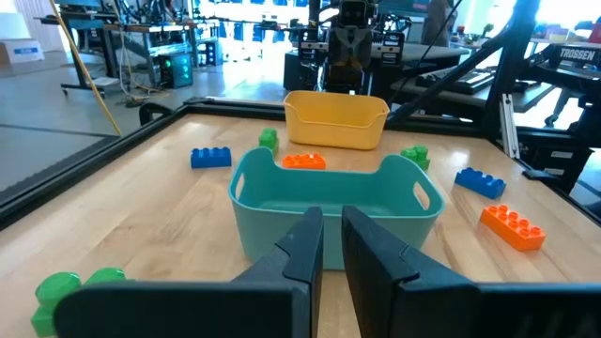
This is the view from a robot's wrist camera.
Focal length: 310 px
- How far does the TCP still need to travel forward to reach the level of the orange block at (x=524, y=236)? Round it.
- 20 centimetres
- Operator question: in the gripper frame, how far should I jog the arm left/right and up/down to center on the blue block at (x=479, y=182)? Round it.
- Right: 26 centimetres / down: 12 centimetres
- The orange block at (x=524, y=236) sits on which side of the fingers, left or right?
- Right
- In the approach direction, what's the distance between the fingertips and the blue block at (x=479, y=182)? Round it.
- 34 centimetres
